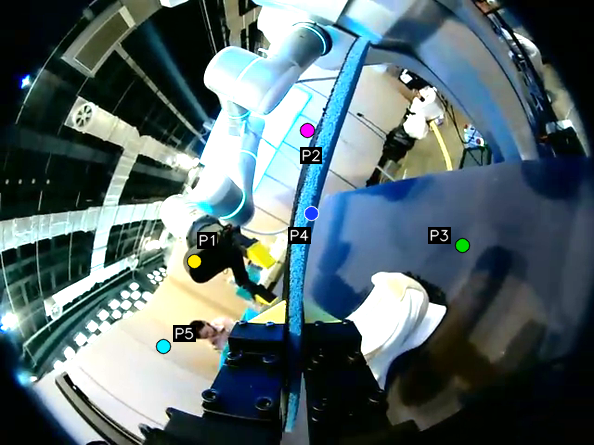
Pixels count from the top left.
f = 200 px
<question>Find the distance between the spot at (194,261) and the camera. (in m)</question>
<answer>0.293</answer>
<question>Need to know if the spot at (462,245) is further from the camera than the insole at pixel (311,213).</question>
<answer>Yes</answer>
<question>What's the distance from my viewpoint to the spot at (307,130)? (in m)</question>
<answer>2.045</answer>
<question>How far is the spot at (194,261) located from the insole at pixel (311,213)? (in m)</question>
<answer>0.286</answer>
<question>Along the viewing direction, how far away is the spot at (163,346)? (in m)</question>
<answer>1.454</answer>
